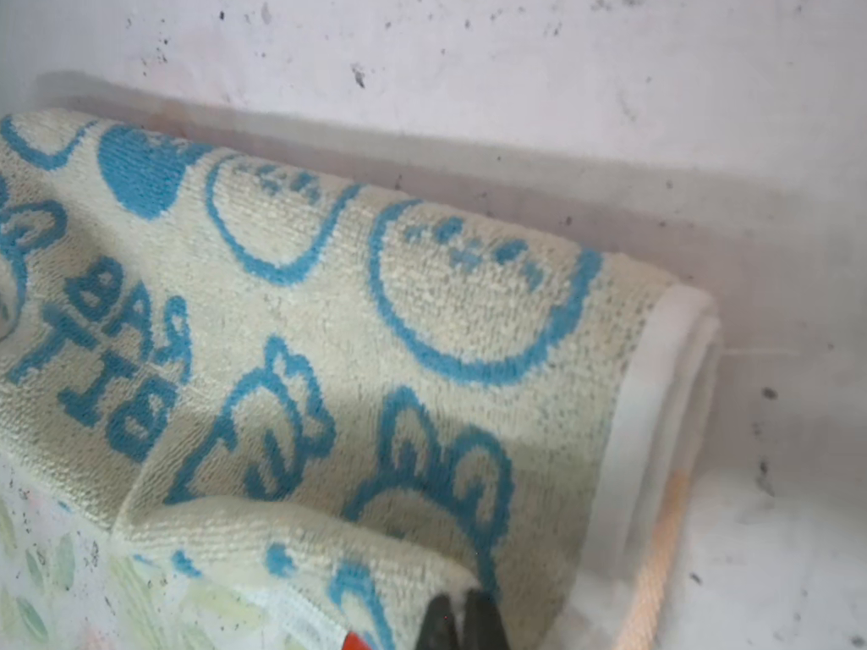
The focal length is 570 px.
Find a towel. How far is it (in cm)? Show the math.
Pixel: (354, 396)
Opposite edges: (203, 575), (355, 182)
Size in pixels = √((355 − 203)² + (575 − 182)²) = 421 px
Actual size ≈ 9.4 cm
Depth = focal length × actual size ÷ size in pixels = 570 × 9.4 ÷ 421 = 12.7 cm
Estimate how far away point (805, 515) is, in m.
0.10
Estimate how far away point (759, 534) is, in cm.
10.9
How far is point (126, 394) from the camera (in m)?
0.18
